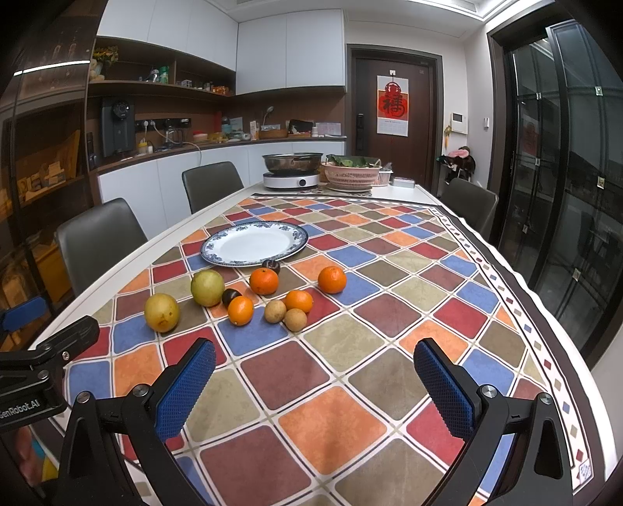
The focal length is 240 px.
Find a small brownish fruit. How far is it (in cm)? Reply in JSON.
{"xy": [275, 310], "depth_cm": 27.2}
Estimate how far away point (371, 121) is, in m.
2.086
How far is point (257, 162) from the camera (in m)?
2.013
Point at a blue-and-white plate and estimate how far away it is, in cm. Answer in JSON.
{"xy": [247, 245], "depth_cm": 47.2}
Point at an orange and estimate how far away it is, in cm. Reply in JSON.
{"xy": [331, 278], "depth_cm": 31.8}
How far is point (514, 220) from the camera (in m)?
1.383
